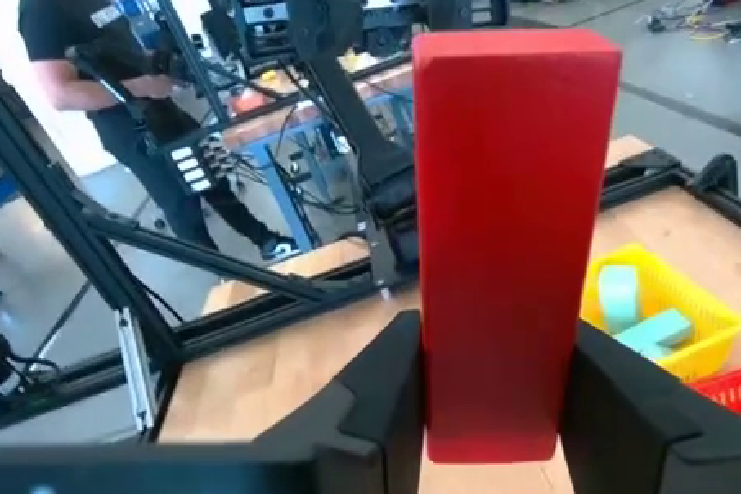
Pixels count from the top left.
The red block @ <516, 87> stays where it is. Does the yellow basket @ <668, 291> need to be moved left or right to reach it?
A) right
B) left
B

What displacement of the teal block @ <617, 277>, in camera-frame left/right, up/down and forward/back, would make it coincide with the red block @ <516, 87>?
A) right 162 mm / up 41 mm / back 426 mm
B) left 162 mm / down 41 mm / back 426 mm
C) left 162 mm / up 41 mm / back 426 mm
D) right 162 mm / down 41 mm / back 426 mm
C

Quick one: the red block @ <516, 87> narrower than 51 mm?
A) No
B) Yes
B

